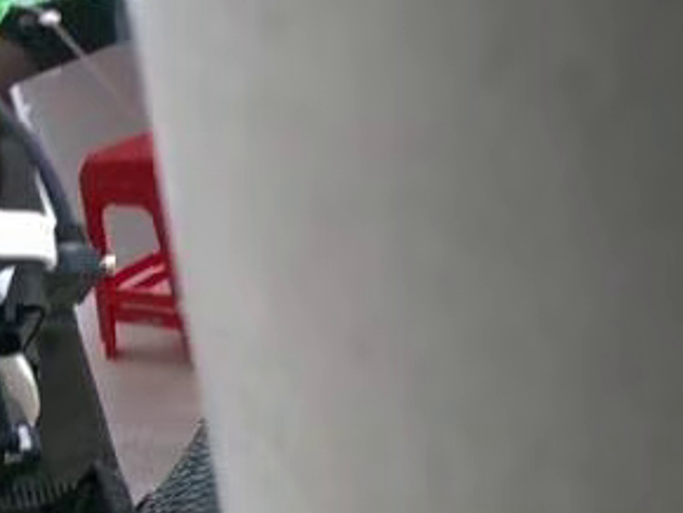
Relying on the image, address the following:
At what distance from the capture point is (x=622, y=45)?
0.04 meters

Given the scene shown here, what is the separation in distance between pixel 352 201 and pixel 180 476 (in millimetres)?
41

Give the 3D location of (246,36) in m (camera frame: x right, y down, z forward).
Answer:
(-0.004, -0.011, 0.046)

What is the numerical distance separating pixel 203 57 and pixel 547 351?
0.074ft

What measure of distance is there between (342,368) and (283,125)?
1.3 cm

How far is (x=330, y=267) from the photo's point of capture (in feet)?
0.15

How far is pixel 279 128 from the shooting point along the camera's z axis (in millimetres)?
47

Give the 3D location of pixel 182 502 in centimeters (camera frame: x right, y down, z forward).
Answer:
(-1.2, 1.8, 7.3)

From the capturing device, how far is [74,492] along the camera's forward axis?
288 mm

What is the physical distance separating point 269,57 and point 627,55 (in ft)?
0.06

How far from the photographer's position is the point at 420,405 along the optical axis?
4.7 cm

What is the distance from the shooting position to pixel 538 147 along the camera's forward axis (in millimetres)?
40

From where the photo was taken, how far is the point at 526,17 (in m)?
0.04

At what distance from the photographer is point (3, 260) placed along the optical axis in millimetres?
248

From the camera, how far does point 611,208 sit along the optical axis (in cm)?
4.0

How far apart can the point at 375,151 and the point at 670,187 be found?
13 mm

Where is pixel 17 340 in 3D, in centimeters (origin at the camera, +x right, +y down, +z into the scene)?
(-8.5, 2.2, 26.5)

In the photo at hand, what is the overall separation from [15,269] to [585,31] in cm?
23.1
